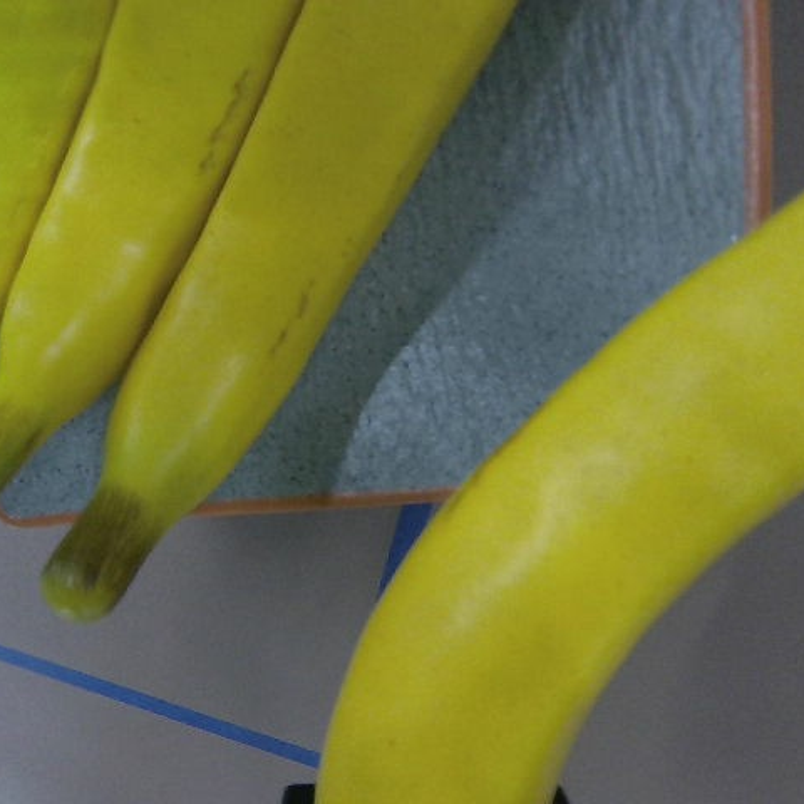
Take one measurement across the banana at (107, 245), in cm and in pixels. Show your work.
Physical size ≈ 3.2 cm
Edge pixels: (40, 216), (174, 274)
Apparent size = sqrt((174 - 40)^2 + (274 - 216)^2) = 146 px
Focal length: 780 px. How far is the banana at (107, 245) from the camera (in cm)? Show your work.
Distance = focal length * physical size / apparent size = 780 * 3.2 / 146 = 17.1 cm
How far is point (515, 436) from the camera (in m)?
0.114
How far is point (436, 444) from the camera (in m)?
0.196
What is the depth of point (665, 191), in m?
0.161
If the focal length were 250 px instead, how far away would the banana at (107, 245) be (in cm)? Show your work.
Distance = focal length * physical size / apparent size = 250 * 3.2 / 146 = 5.5 cm
